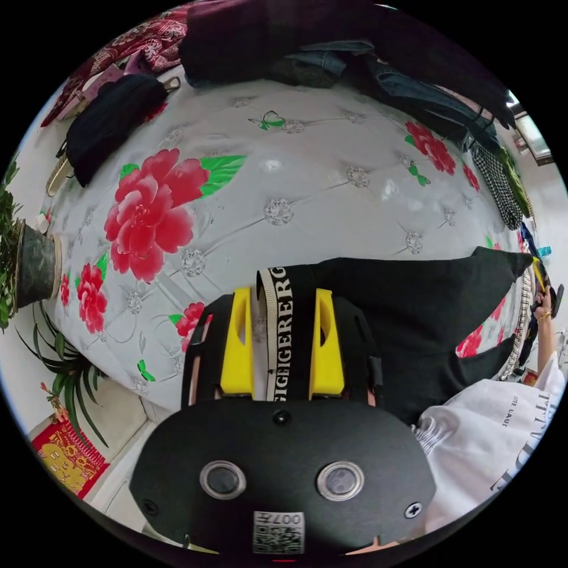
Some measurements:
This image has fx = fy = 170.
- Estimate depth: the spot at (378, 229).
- Depth: 16.9 centimetres.
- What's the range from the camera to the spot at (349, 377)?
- That's 6.4 centimetres.
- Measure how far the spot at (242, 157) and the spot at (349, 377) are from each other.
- 22.7 centimetres
